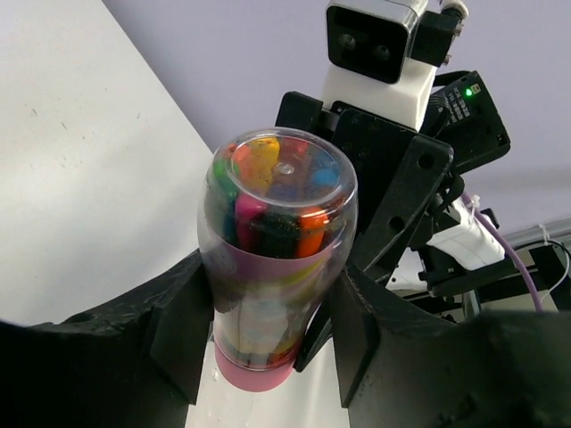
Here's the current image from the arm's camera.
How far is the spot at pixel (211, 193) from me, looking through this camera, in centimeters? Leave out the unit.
9.4
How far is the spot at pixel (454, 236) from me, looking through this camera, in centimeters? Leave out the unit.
37.8
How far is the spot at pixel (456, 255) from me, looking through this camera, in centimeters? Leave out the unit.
43.6
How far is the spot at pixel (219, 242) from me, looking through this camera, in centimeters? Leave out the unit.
9.9
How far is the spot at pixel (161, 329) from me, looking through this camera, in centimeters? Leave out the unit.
7.8
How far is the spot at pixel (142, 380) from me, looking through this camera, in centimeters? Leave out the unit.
6.9
